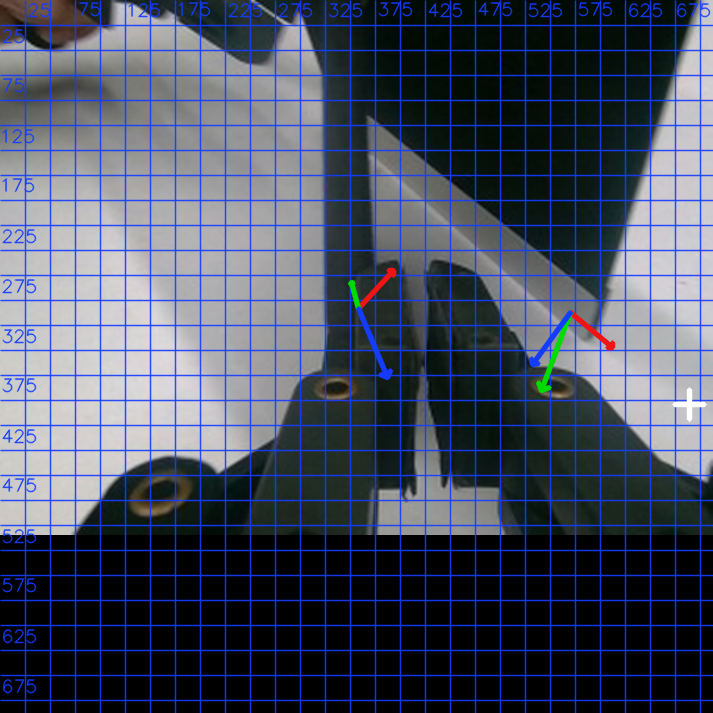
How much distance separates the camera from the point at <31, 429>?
6.3 inches
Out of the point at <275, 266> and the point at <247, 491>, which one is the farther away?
The point at <275, 266>
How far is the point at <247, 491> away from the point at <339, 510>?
0.7 inches
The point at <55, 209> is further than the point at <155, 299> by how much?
1.4 inches
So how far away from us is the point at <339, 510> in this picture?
2.0 inches
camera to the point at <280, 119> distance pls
10.4 inches
